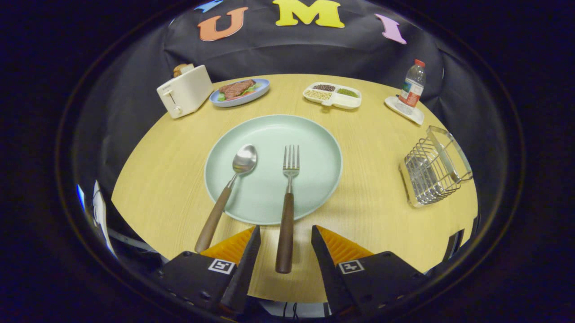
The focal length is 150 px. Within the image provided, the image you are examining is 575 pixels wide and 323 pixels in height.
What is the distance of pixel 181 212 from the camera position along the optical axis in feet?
0.570

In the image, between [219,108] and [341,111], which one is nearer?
[341,111]

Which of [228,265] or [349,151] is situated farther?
[349,151]

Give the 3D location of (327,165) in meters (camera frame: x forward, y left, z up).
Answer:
(0.212, -0.054, -0.001)

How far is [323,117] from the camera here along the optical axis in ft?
1.002

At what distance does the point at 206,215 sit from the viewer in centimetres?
17.6

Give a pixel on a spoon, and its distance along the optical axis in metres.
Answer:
(225, 194), 0.165 metres

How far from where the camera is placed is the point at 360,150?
0.244 metres

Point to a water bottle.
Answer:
[413,87]

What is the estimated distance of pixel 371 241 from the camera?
0.146 m

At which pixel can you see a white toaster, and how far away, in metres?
(184,91), 0.276 metres

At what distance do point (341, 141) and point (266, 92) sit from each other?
312 millimetres

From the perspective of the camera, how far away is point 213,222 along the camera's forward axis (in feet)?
0.419

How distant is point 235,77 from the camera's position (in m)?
0.643

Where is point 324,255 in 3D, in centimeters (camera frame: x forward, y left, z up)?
(9.0, -2.6, -8.1)

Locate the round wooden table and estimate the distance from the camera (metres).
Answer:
(372,211), 0.173 metres

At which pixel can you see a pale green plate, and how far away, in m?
(314, 134), 0.252 m

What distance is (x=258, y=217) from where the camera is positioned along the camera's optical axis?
0.166 meters

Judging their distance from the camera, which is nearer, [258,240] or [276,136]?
[258,240]

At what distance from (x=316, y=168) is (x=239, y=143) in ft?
0.482

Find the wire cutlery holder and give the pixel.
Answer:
(433,168)

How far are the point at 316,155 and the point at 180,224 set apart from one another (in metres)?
0.264

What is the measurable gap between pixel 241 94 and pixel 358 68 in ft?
2.233
